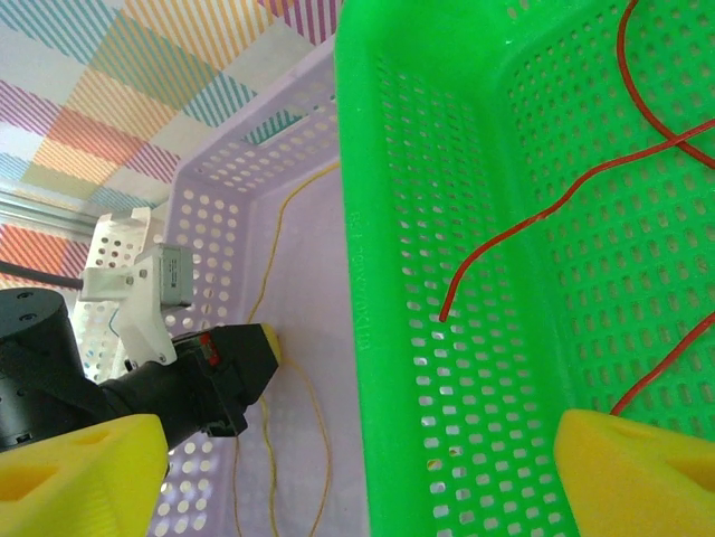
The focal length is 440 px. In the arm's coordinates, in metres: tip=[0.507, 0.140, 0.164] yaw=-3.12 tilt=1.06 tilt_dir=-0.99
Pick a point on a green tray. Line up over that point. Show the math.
Green tray: at (392, 223)
Where the gripper would land: (586, 436)
Offset right in the image ≈ -0.034 m
Offset up in the image ≈ 0.084 m
Image right, in the arm's axes = (cos(yaw), sin(yaw)) = (cos(-3.12), sin(-3.12)) = (-1.000, -0.022)
Image up, in the arm's axes = (-sin(yaw), cos(yaw)) = (0.022, -1.000)
Move = offset right · image right + offset up · image up = -0.034 · (-1.000, -0.022) + 0.084 · (0.022, -1.000) = (0.036, -0.083) m
New position = tip + move = (0.507, 0.140) + (0.036, -0.083) = (0.543, 0.057) m
Length of the move = √(0.036² + (-0.083)²) = 0.090 m
Lined up before the move (within 0.02 m)? 0.090 ≥ 0.02, so no
